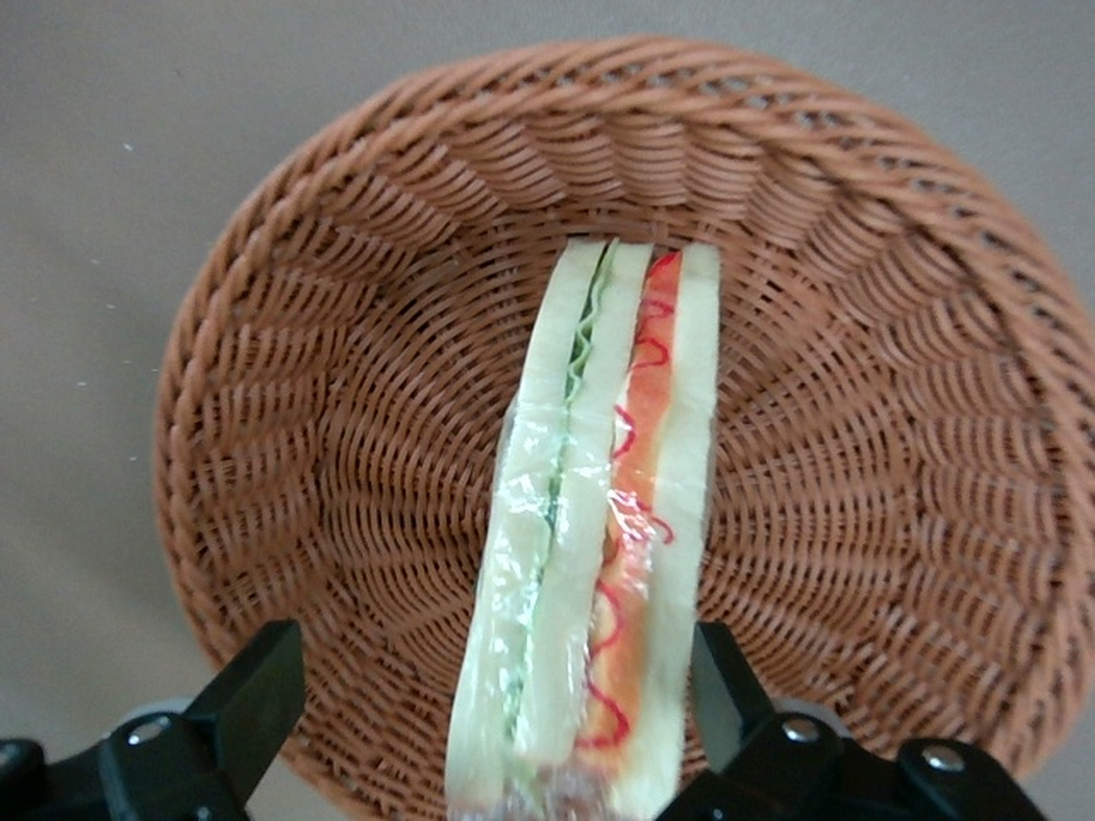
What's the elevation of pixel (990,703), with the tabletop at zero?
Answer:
Its height is 4.9 centimetres.
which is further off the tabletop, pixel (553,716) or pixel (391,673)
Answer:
Pixel (553,716) is higher.
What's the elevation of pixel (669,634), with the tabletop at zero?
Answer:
Its height is 10.7 centimetres.
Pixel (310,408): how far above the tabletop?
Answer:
Its height is 1.8 centimetres.
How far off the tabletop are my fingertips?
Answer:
The drop is 10.1 centimetres.
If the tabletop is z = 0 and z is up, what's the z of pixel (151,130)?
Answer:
Its height is 0.0 centimetres.
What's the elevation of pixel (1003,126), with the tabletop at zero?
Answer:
It's 0.0 centimetres up.
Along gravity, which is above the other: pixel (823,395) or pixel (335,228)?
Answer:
Pixel (335,228) is higher.
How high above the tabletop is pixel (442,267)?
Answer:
It's 1.6 centimetres up.
